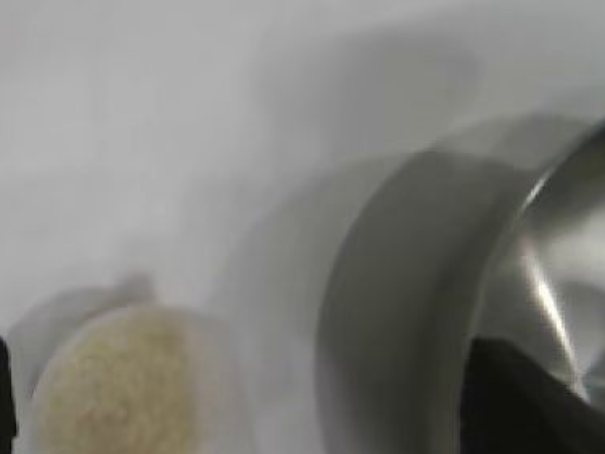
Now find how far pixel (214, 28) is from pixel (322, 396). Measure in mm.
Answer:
150
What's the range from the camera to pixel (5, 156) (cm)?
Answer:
28.9
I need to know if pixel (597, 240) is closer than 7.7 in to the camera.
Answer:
Nope.
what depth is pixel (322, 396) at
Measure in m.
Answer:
0.327
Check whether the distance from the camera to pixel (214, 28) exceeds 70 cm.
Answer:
Nope.
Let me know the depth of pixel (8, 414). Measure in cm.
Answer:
11.9
